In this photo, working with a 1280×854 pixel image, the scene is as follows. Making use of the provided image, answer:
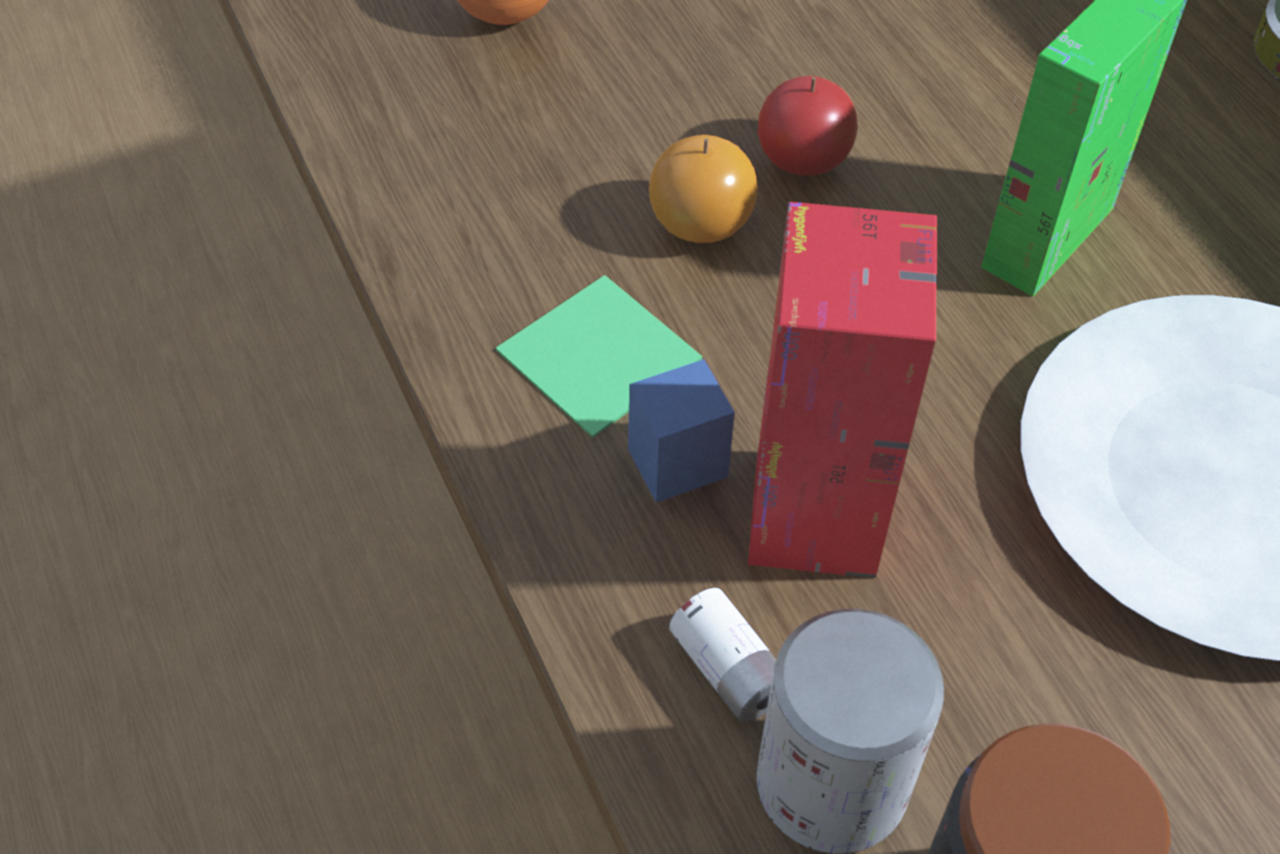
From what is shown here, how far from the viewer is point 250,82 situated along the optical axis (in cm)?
197.0

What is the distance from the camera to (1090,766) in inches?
25.52

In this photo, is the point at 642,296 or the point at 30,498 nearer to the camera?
the point at 642,296

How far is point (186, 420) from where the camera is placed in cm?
166.1

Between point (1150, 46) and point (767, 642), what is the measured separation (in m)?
0.39

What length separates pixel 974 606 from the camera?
0.85 meters

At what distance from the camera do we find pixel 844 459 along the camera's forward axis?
30.52 inches

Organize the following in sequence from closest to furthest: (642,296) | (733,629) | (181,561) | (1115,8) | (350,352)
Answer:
(733,629) < (1115,8) < (642,296) < (181,561) < (350,352)

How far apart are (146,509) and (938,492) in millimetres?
962

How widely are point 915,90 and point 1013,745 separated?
0.56m

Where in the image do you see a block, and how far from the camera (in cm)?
(680, 430), 84.0 cm

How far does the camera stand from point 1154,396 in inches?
36.56

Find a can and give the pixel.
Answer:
[847, 729]

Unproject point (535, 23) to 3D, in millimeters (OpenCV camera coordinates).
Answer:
(-73, -281, 1124)

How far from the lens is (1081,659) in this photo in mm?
830

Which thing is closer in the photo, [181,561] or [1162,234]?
[1162,234]

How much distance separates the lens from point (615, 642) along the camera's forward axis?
83.2cm

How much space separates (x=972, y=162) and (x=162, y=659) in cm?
88.7

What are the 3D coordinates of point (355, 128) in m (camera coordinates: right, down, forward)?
(-0.187, -0.196, 1.058)
